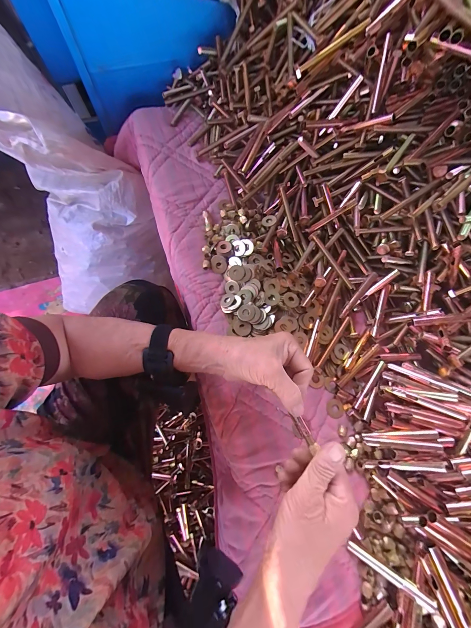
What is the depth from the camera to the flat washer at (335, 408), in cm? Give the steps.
Opposite edges: (335, 398), (335, 419)
Real size parallel to the image plane: about 2.9 cm
Size in the image = 419 - 398 = 21 px
Focal length: about 260 px
Distance = focal length * real size / size in the image = 260 * 2.9 / 21 = 35.9 cm
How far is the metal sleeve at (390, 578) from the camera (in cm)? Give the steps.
Opposite edges: (348, 542), (437, 611)
Real size parallel to the image plane: about 12.2 cm
Size in the image = sqrt((437 - 348)^2 + (611 - 542)^2) = 113 px
Distance = focal length * real size / size in the image = 260 * 12.2 / 113 = 28.1 cm
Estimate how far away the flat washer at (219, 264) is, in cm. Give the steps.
Opposite edges: (219, 255), (219, 274)
Real size parallel to the image plane: about 3.0 cm
Size in the image = 274 - 255 = 19 px
Distance = focal length * real size / size in the image = 260 * 3.0 / 19 = 41.1 cm
